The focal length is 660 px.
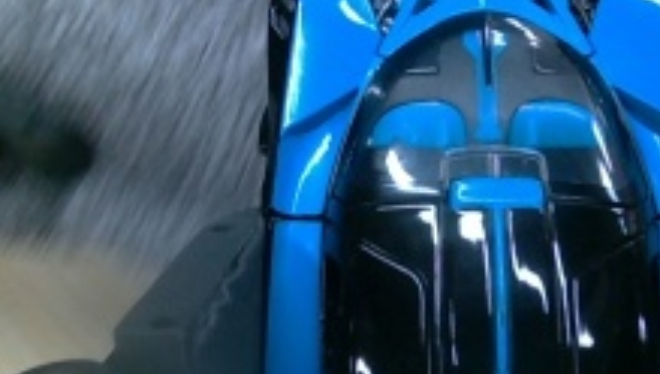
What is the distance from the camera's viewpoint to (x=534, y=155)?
0.074m

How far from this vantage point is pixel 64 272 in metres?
0.239

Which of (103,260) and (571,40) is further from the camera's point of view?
(103,260)

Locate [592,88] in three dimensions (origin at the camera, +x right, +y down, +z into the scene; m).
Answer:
(0.032, -0.012, 0.078)

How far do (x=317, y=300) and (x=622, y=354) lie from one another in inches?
1.39

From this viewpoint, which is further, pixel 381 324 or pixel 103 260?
pixel 103 260

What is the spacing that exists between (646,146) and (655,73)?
10 mm

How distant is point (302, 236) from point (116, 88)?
78 millimetres

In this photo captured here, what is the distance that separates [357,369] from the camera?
0.242ft

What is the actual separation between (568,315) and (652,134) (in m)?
0.025

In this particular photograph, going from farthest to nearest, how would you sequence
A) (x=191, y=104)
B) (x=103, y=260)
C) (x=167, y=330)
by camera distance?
(x=103, y=260)
(x=191, y=104)
(x=167, y=330)

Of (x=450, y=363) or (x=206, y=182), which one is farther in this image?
(x=206, y=182)

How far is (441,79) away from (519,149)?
0.014m

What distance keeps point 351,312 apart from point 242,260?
0.014 metres

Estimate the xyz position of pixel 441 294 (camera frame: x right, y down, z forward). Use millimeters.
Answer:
(13, 12, 72)

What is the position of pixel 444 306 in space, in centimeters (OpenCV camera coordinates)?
(1.3, 1.3, 7.2)

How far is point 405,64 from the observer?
8.5 cm

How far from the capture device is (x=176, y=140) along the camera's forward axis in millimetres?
141

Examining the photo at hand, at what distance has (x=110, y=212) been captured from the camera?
0.484 ft

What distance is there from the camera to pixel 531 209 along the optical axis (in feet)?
0.234

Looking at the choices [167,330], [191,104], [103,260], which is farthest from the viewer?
[103,260]

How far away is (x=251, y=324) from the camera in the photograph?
77 mm

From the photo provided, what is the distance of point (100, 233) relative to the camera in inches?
5.84
